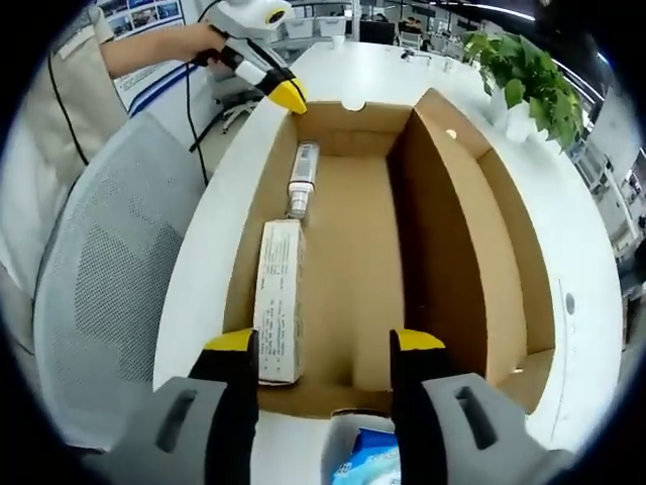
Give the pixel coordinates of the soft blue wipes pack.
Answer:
(363, 465)

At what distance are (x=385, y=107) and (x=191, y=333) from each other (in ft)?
1.108

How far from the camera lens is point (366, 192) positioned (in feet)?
0.832

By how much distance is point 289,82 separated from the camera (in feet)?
0.631

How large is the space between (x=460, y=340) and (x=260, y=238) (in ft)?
0.544

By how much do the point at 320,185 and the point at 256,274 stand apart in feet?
0.494

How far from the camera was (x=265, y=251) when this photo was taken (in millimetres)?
152

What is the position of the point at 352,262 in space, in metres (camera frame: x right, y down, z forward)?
(0.029, 0.024, 0.210)

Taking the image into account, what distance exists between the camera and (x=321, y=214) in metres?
0.239

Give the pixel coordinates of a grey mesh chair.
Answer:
(101,293)

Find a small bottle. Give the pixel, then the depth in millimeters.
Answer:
(300, 177), 232 millimeters

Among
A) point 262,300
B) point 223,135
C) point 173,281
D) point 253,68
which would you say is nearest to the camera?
point 262,300

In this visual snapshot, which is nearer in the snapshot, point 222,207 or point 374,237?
point 374,237

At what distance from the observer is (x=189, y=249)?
22.8 centimetres

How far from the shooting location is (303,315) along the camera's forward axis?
0.611ft

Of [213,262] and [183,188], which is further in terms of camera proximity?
[183,188]

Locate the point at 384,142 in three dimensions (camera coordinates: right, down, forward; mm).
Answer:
(82, -130, 260)

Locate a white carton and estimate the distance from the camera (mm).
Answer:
(278, 303), 131 mm

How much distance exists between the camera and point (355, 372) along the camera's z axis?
158 mm

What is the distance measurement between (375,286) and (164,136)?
0.343 m

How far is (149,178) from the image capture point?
0.680 ft
